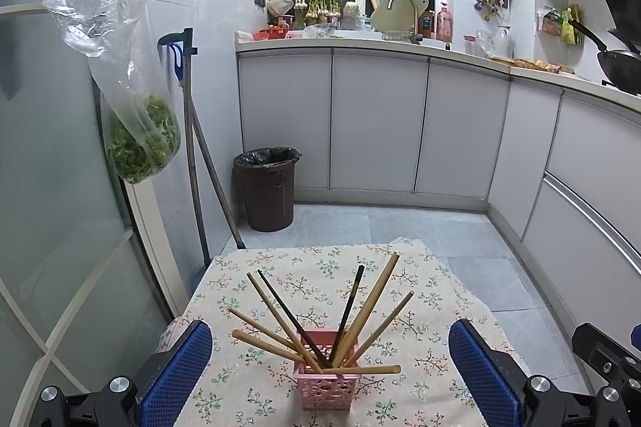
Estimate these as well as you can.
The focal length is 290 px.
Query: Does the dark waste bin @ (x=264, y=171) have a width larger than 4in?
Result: yes
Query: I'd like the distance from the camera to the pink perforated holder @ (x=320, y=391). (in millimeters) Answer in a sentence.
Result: The z-distance from the camera to the pink perforated holder @ (x=320, y=391) is 333mm.
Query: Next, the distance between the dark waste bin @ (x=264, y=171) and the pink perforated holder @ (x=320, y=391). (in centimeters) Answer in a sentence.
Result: Taking depth into account, the dark waste bin @ (x=264, y=171) and the pink perforated holder @ (x=320, y=391) are 89.6cm apart.
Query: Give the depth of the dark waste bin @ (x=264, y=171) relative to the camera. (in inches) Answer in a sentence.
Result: The distance between the lens and the dark waste bin @ (x=264, y=171) is 42.0in.
